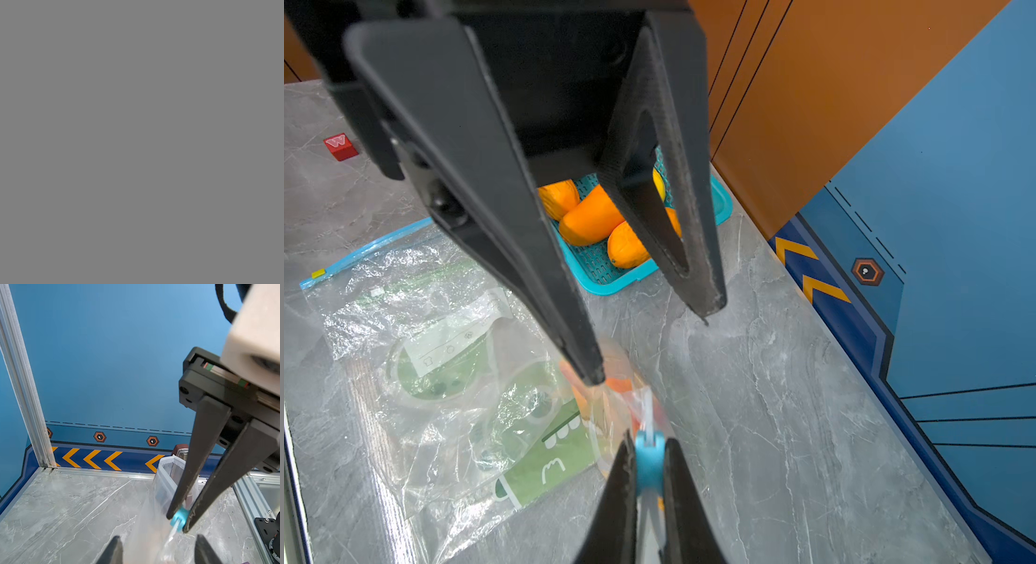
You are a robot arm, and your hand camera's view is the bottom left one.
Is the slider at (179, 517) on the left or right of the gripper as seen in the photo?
Right.
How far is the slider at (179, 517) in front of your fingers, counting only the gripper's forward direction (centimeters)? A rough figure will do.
2 cm.
